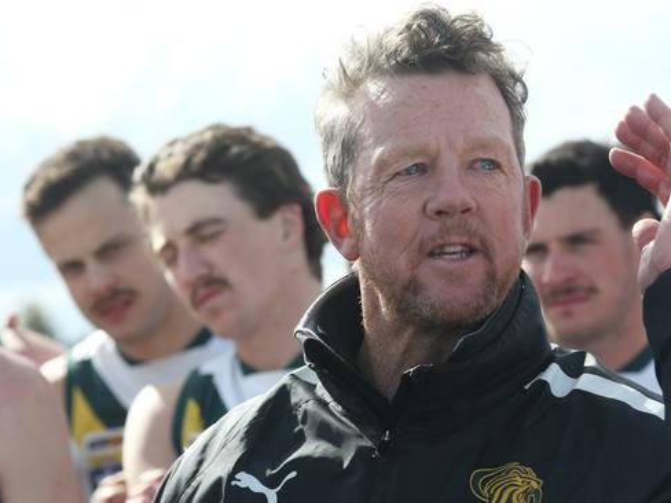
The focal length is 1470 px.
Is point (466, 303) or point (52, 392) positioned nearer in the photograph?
point (466, 303)

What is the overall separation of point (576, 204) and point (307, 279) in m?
1.58

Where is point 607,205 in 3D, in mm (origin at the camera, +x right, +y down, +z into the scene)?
(1213, -206, 6581)

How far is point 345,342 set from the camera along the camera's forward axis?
329 centimetres

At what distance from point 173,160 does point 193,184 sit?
187 mm

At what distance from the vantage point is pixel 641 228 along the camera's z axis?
2864mm

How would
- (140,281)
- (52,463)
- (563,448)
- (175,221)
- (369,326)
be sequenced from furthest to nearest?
(140,281) → (175,221) → (52,463) → (369,326) → (563,448)

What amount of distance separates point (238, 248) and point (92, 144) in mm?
2009

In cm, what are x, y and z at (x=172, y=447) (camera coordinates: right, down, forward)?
(-56, 67, 504)

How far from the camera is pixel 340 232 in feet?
11.2

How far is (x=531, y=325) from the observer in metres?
2.99

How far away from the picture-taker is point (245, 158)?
222 inches

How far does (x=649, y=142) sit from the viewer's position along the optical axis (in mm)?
2953

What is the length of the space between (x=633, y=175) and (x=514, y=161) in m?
0.29

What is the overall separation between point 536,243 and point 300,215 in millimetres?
1309

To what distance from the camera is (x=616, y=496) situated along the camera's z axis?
106 inches

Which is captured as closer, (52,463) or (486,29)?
(486,29)

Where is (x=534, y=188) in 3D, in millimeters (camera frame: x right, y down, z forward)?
(455, -143, 3371)

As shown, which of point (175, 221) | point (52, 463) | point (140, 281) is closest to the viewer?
point (52, 463)

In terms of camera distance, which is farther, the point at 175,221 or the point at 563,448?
the point at 175,221

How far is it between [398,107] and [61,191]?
3841 millimetres

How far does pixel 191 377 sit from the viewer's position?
17.3 feet

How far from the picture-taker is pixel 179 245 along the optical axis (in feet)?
17.8
